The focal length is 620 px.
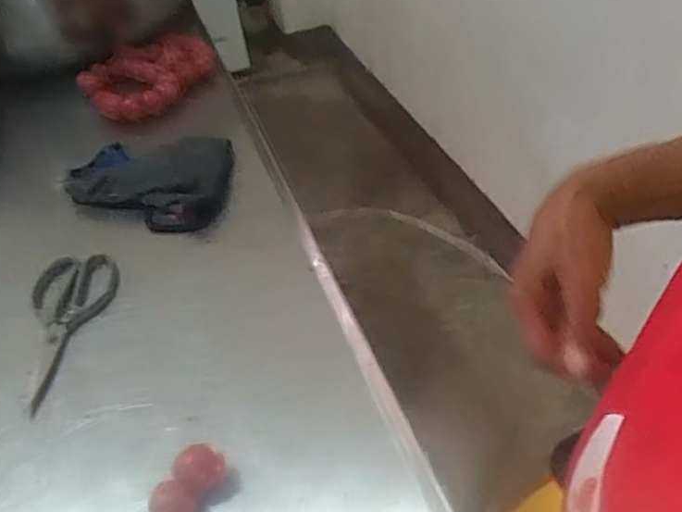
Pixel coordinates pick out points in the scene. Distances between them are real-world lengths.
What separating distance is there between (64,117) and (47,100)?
0.036 metres

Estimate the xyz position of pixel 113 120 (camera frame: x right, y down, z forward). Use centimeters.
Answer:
(-35.3, -20.9, 95.3)

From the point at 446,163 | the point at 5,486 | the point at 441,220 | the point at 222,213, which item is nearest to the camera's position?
the point at 5,486

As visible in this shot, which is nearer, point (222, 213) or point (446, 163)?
point (222, 213)

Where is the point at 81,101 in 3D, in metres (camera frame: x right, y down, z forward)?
(-0.442, -0.264, 1.049)

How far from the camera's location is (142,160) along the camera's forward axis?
0.796 meters

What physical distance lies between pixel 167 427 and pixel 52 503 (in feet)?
0.365

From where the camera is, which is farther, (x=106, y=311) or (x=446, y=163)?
(x=446, y=163)

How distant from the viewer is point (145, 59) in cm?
102.9

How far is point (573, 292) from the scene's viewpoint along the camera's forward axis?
405mm

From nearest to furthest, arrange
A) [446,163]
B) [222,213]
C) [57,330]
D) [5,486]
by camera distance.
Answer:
1. [5,486]
2. [57,330]
3. [222,213]
4. [446,163]

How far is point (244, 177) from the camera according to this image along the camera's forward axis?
823mm

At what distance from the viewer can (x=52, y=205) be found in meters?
0.896

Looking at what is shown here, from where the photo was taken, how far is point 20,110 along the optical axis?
39.22 inches

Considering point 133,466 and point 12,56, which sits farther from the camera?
point 12,56

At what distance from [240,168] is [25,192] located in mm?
347

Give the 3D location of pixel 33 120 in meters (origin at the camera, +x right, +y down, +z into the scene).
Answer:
(-0.505, -0.222, 1.010)

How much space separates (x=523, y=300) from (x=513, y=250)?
1.389 meters

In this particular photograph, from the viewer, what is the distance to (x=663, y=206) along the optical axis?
421 mm

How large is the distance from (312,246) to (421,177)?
1.422 meters

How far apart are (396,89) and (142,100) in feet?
3.148

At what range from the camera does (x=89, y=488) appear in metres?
0.542

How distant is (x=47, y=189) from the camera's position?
3.061ft
